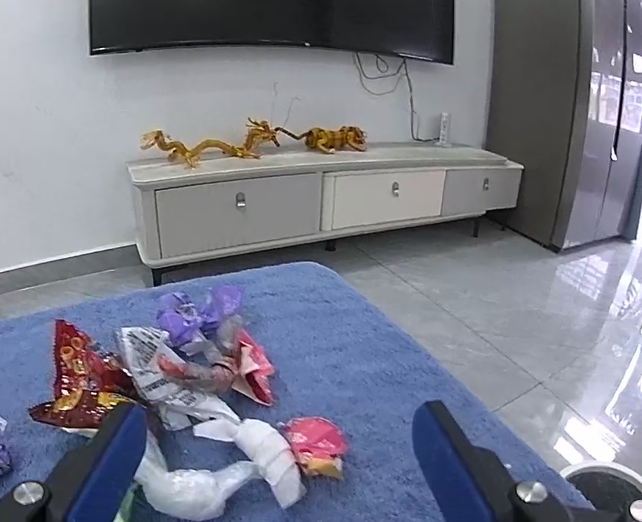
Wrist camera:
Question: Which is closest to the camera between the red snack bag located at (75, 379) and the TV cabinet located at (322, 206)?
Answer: the red snack bag

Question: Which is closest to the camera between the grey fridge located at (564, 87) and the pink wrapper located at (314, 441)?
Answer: the pink wrapper

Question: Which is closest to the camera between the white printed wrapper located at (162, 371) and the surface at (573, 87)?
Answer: the white printed wrapper located at (162, 371)

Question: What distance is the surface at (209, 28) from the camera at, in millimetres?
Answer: 1290 mm

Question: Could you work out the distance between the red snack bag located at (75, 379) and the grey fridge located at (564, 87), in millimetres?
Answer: 2209 mm

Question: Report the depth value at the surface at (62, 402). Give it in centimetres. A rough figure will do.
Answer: 26 cm

